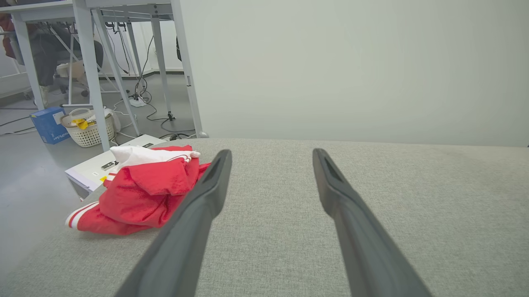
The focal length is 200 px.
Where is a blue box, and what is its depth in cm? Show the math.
Position in the image: (52, 131)
Edge pixels: (45, 109), (56, 142)
Size in the image = √((56 − 45)² + (142 − 109)²) = 35 px
Physical size ≈ 19.6 cm
Distance from the camera = focal length × physical size ÷ size in the image = 200 × 19.6 ÷ 35 = 112.0 cm
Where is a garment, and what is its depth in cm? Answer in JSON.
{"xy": [149, 187], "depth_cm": 21.5}
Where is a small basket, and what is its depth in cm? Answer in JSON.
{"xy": [87, 138], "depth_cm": 103.9}
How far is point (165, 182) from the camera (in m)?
0.221
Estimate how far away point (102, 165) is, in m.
0.663
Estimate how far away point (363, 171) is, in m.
0.336
